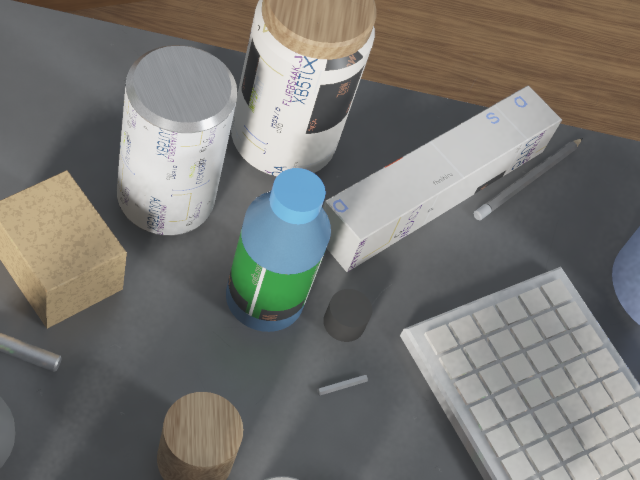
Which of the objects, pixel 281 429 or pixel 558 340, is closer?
pixel 281 429

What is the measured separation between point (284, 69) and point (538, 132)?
0.212 m

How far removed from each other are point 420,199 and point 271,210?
14.6 centimetres

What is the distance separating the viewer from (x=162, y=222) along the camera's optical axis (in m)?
0.745

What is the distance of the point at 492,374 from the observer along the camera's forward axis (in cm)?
73.6

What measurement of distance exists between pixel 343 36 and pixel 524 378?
0.247m

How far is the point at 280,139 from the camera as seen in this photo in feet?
2.508

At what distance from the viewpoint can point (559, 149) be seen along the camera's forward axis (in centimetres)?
86.5

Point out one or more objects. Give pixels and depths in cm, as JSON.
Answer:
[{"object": "cap", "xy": [347, 315], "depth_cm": 73.4}]

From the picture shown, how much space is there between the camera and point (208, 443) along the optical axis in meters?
0.643

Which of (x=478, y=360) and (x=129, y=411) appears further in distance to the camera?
(x=478, y=360)

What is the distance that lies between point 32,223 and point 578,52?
170.9 cm

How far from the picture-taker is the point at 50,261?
2.239 ft

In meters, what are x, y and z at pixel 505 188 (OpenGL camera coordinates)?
(0.136, 0.038, -0.841)

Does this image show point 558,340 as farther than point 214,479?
Yes

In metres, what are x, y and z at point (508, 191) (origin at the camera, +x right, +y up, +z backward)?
(0.137, 0.035, -0.830)

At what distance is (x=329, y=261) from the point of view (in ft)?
2.551

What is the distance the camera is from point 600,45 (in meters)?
2.245
